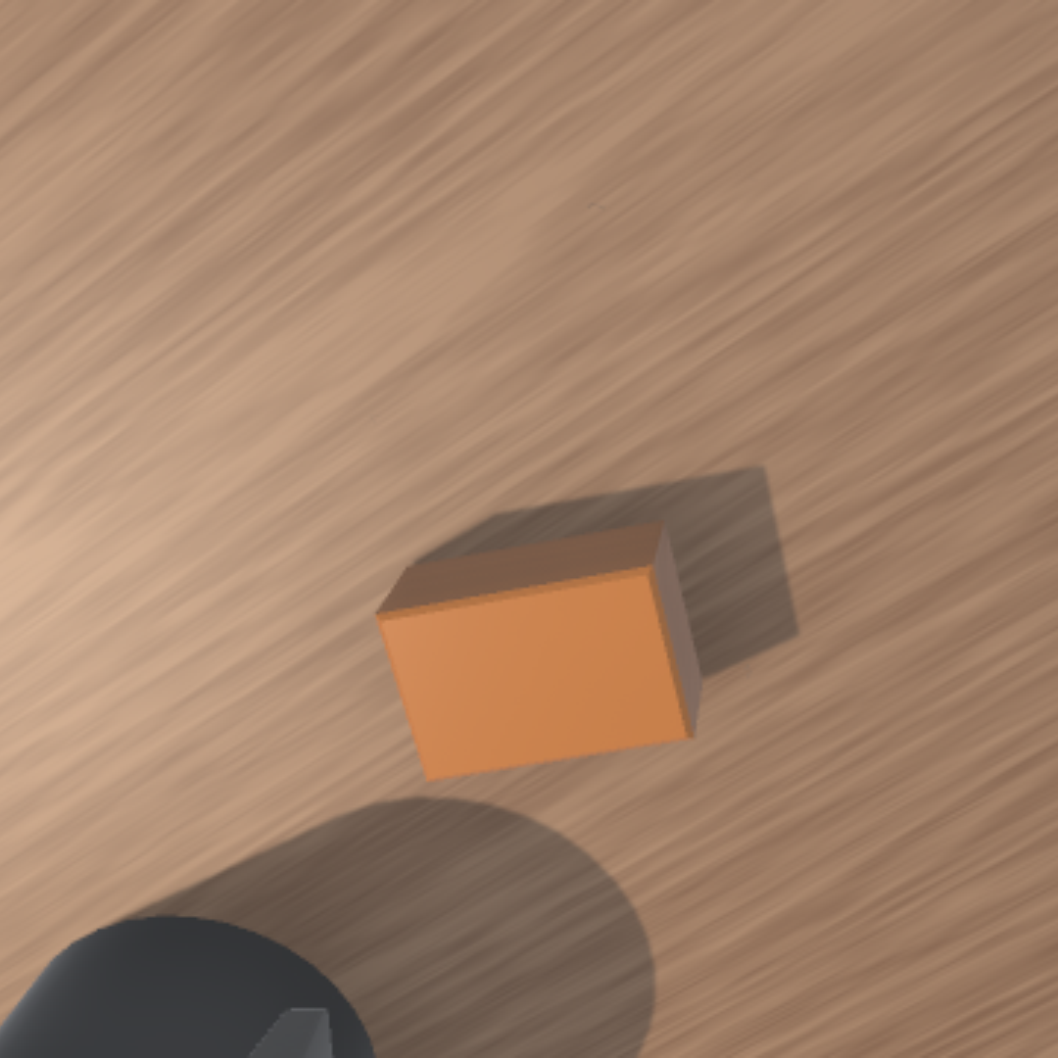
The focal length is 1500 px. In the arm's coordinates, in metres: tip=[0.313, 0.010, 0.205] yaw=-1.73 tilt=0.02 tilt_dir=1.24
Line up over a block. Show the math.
Block: at (542, 650)
Where the gripper would land: (783, 395)
Offset right in the image: about -0.044 m
Offset up in the image: about -0.045 m
Image right, in the arm's axes = (cos(yaw), sin(yaw)) = (cos(-1.73), sin(-1.73)) = (-0.159, -0.987)
Image up, in the arm's axes = (-sin(yaw), cos(yaw)) = (0.987, -0.159)
Move = offset right * image right + offset up * image up = -0.044 * (-0.159, -0.987) + (-0.045) * (0.987, -0.159) = (-0.037, 0.051) m
Target = tip + move = (0.313, 0.010) + (-0.037, 0.051) = (0.276, 0.061) m
Distance to move = sqrt((-0.037)^2 + 0.051^2) = 0.063 m
Lined up to begin with (within 0.02 m)? 0.063 >= 0.02, so no
